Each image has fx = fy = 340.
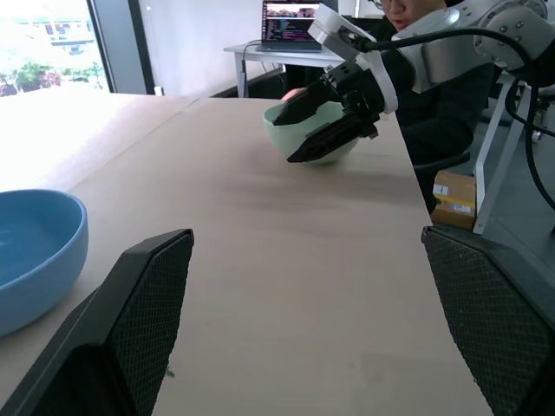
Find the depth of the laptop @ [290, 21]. 1195 mm.
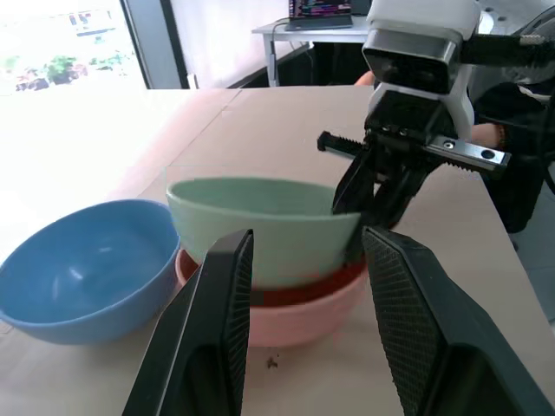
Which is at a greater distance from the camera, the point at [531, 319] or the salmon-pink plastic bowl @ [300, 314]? The point at [531, 319].
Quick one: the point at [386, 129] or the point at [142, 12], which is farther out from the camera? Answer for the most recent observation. The point at [142, 12].
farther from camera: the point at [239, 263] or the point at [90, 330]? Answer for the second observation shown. The point at [90, 330].
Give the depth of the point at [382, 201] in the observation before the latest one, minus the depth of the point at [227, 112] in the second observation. -273 mm.
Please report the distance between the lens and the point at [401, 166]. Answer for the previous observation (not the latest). 393 mm.
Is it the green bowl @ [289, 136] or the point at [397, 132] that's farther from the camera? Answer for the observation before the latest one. The point at [397, 132].
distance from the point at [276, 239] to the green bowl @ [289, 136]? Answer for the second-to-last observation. 150 mm.
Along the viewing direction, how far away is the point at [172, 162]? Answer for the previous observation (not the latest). 432 mm.
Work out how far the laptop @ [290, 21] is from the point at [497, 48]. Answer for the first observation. 1046 mm.
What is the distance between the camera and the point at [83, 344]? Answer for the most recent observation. 229 mm.
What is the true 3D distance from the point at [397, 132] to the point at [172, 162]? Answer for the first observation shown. 317 mm.
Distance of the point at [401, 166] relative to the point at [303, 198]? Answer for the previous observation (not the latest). 132 mm.
